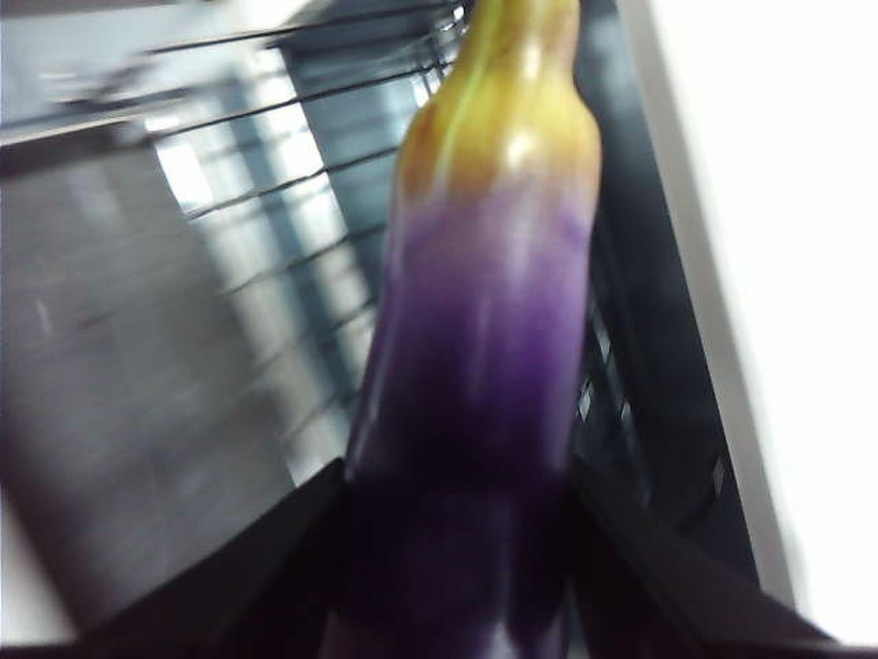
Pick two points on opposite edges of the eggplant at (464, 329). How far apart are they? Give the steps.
True size ≈ 3.3 cm
Endpoints: (377, 324), (582, 338)
Apparent size = √((582 − 377)² + (338 − 324)²) = 205 px
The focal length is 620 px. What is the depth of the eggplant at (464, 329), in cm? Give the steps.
Depth = focal length × true size ÷ apparent size = 620 × 3.3 ÷ 205 = 10.0 cm
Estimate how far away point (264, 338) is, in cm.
26.2
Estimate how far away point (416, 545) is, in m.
0.092
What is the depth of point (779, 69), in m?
0.136
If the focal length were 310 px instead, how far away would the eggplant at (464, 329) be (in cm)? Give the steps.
Depth = focal length × true size ÷ apparent size = 310 × 3.3 ÷ 205 = 5.0 cm
